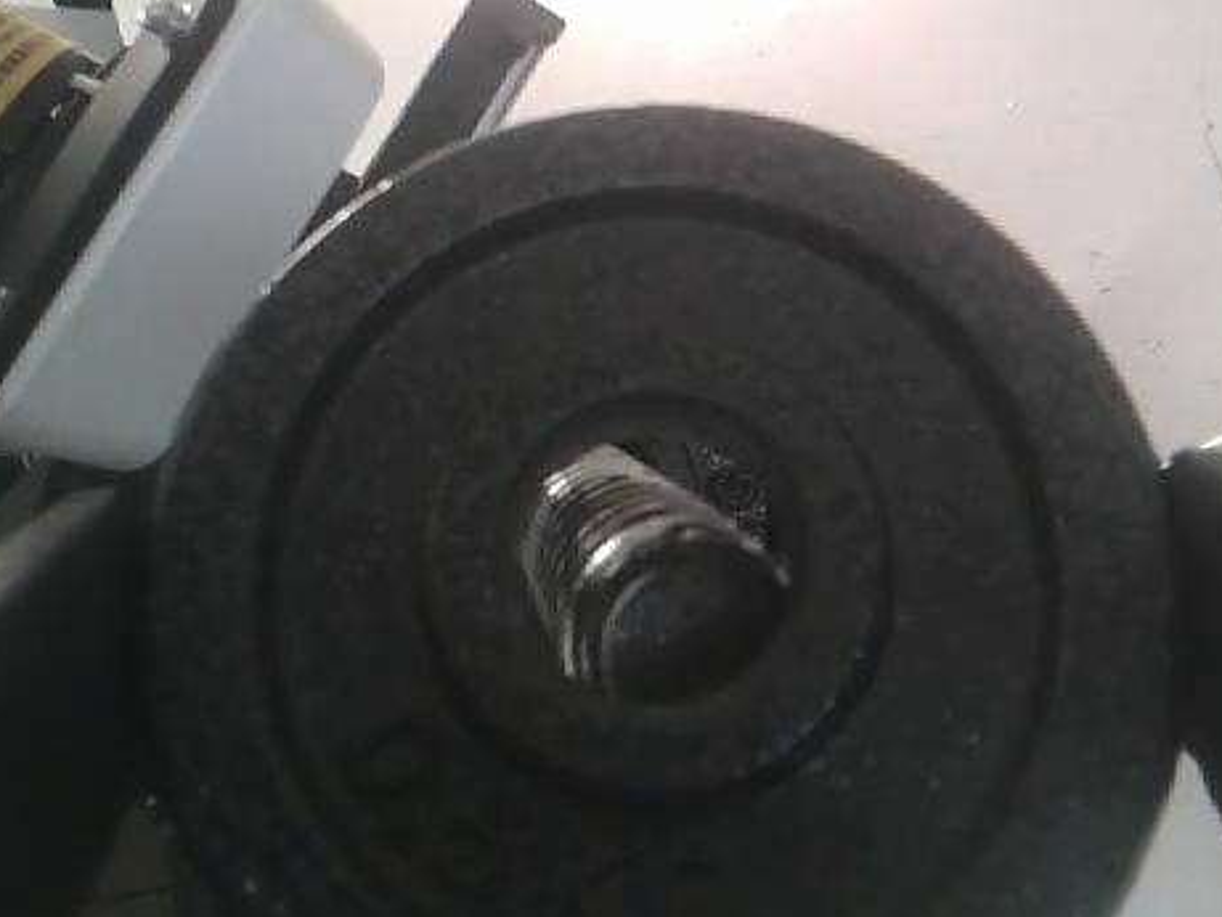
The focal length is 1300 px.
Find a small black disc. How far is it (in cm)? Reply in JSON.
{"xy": [926, 785], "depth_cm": 9.5}
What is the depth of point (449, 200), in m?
0.101
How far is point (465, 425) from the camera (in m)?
0.099
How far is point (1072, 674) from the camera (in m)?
0.097
